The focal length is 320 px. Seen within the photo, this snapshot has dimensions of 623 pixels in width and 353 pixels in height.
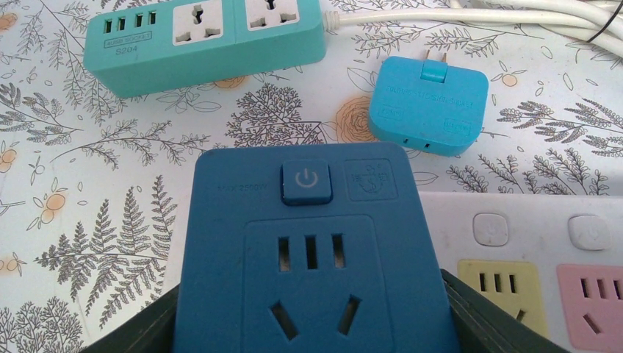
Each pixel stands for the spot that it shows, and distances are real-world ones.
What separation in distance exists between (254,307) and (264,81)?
0.595 ft

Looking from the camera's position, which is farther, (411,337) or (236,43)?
(236,43)

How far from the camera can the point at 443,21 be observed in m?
0.223

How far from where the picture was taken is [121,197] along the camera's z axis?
0.665ft

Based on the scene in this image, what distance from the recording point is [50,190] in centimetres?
21.0

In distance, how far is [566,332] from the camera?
12.9 cm

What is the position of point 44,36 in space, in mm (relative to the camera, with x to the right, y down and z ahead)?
(-221, -117, 257)

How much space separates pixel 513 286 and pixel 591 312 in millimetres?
30

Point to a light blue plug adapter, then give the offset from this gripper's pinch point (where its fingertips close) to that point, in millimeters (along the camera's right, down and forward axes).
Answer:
(430,106), offset (67, -77, 89)

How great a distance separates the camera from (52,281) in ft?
0.620

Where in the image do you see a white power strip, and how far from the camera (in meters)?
[544,250], 0.141 meters

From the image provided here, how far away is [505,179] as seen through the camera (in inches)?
7.19

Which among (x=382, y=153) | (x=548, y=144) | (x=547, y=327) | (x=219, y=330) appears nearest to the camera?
(x=219, y=330)

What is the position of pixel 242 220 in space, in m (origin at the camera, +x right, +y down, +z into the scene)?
(-0.018, 0.010, 0.079)

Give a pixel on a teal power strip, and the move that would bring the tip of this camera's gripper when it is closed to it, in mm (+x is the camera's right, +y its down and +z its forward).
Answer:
(205, 40), offset (-71, -123, 105)

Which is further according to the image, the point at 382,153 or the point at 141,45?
the point at 141,45

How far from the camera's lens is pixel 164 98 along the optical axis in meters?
0.225

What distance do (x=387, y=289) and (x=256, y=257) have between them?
3.2cm

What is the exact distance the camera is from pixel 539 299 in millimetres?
134

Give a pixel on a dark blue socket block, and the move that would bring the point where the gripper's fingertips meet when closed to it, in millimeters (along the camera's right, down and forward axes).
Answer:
(312,220), offset (-2, -23, -15)

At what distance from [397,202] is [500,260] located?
0.090 metres
